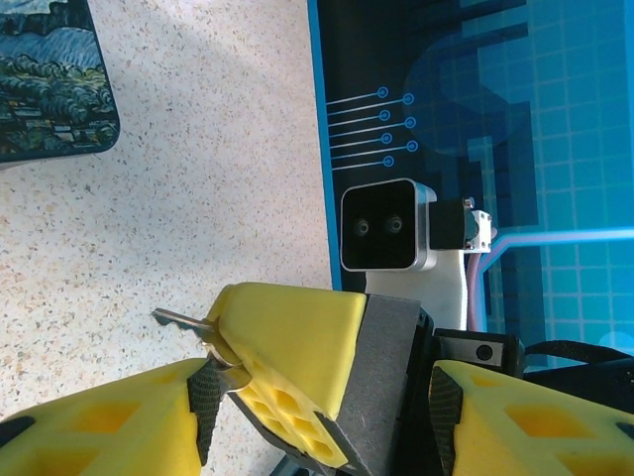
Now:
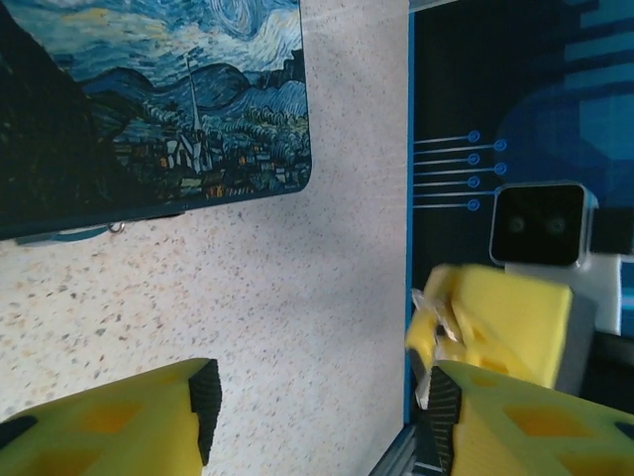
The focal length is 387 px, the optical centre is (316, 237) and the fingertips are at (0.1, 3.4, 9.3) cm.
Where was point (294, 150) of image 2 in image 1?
[86, 105]
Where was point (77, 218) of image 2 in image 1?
out of view
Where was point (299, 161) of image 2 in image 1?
[96, 118]
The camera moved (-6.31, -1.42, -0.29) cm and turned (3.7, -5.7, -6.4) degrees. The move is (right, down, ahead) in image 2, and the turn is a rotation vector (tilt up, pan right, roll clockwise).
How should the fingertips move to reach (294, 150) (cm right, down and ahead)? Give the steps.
Same point in image 1: (86, 105)
Lens distortion: small
With the camera's turn undone = (86, 105) rotated by (-3.7, 5.7, 6.4) degrees = (153, 117)
Shift in x = 153 - 294 = -141 px
Pixels from centre = 153 - 316 = -163 px
Depth = (focal length × move right - pixels from centre × move ahead) / shift = (387 × (-6.31) - (-163) × (-0.29)) / (-141) = (-2441.97 - 47.27) / (-141) = -2489.24 / (-141) = 17.7 cm
Right of the camera = (x - centre x) × depth / focal length = (294 - 316) × 17.7 / 387 = -1.0 cm
Down from the camera = (y - centre y) × depth / focal length = (150 - 237) × 17.7 / 387 = -4.0 cm
From the fingertips = (right, down, depth) - fingertips = (-1.0, -4.0, 17.7) - (0.1, 3.4, 9.3) = (-1.1, -7.4, 8.4) cm
If I closed now, would that point be between the fingertips? no
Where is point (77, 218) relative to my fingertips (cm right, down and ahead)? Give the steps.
Same point in image 1: out of view, so can't triangulate
Depth by eye ≈ 8.9 cm
Right of the camera = (x - centre x) × depth / focal length = (77 - 316) × 8.9 / 387 = -5.5 cm
Down from the camera = (y - centre y) × depth / focal length = (218 - 237) × 8.9 / 387 = -0.4 cm
From the fingertips = (right, down, depth) - fingertips = (-5.5, -0.4, 8.9) - (0.1, 3.4, 9.3) = (-5.6, -3.8, -0.4) cm
If I closed now, would that point be between the fingertips? no
